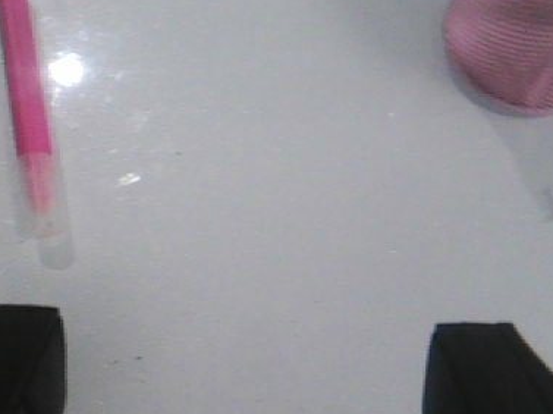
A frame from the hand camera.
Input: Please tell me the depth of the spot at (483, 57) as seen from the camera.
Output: roughly 331 mm
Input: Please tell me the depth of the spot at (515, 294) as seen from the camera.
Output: roughly 319 mm
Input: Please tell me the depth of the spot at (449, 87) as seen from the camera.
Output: roughly 350 mm
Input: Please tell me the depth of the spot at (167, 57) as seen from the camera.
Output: roughly 343 mm
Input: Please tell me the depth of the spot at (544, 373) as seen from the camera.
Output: roughly 97 mm
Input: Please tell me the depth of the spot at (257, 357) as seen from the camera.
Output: roughly 302 mm
